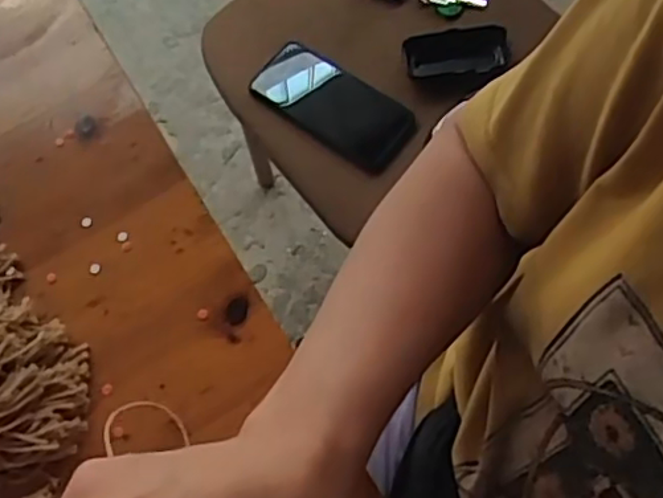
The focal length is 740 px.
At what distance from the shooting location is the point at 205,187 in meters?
1.186

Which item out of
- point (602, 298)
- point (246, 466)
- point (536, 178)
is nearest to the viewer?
point (246, 466)

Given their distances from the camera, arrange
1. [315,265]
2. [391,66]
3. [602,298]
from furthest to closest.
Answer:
[315,265], [391,66], [602,298]

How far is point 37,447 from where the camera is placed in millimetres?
349

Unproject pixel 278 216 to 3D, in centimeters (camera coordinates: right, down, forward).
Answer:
(-8.4, -5.2, 116.1)

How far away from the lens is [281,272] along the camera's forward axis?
1136 mm

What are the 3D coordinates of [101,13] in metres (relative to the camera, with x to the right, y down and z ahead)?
(-0.418, -0.426, 1.301)

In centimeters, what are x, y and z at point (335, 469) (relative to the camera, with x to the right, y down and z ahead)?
(0.1, 7.8, 26.9)

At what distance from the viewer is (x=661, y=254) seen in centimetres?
25.4

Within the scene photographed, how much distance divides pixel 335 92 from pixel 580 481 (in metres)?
0.506

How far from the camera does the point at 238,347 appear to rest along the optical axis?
0.381 metres

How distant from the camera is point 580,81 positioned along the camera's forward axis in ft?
0.950

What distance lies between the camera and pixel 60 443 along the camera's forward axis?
1.170 ft

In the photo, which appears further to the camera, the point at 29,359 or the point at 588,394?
the point at 29,359

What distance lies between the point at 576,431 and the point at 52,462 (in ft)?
0.783

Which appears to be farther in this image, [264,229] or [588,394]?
[264,229]

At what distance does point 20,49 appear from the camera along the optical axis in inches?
17.81

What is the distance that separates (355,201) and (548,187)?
409 millimetres

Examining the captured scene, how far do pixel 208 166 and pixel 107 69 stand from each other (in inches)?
29.78

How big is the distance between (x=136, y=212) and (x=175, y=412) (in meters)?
0.112

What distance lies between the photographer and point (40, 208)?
0.410 metres

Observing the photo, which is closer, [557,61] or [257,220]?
[557,61]

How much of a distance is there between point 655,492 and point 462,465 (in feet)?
0.402
